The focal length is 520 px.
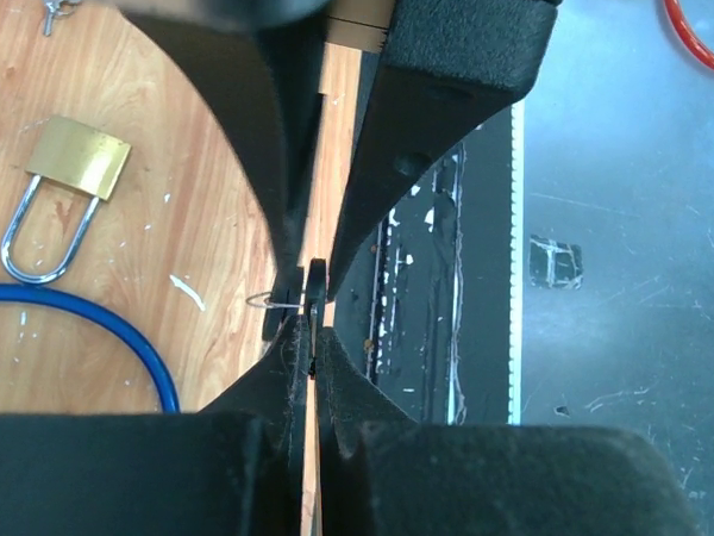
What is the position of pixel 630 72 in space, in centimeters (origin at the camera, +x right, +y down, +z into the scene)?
(29.2, -21.1, 57.5)

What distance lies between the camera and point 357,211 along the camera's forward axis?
131mm

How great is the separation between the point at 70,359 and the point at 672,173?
0.592m

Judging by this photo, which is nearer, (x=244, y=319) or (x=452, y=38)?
(x=452, y=38)

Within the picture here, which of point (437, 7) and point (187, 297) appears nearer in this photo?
point (437, 7)

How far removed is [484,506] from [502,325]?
42.9 cm

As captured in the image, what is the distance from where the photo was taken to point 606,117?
21.48 inches

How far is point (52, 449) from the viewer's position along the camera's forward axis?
32mm

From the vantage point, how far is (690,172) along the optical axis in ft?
1.880

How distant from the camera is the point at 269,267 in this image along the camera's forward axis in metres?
0.384

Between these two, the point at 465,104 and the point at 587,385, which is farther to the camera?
the point at 587,385

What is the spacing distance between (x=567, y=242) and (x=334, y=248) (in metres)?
0.394

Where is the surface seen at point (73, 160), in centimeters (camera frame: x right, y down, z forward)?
(-19.3, -7.3, 33.3)

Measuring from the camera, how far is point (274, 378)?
0.098 meters

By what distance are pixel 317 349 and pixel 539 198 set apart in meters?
0.418

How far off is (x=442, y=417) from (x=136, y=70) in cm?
35.7

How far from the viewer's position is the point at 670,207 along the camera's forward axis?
549mm

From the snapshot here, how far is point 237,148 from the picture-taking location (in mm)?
118

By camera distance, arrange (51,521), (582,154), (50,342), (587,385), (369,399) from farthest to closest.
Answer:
(582,154)
(587,385)
(50,342)
(369,399)
(51,521)

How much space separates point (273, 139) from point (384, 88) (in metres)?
0.035

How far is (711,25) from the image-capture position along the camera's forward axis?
0.641m

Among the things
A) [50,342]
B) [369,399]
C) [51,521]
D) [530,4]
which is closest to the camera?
[51,521]

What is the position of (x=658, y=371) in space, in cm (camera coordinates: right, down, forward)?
(27.7, 9.5, 49.5)
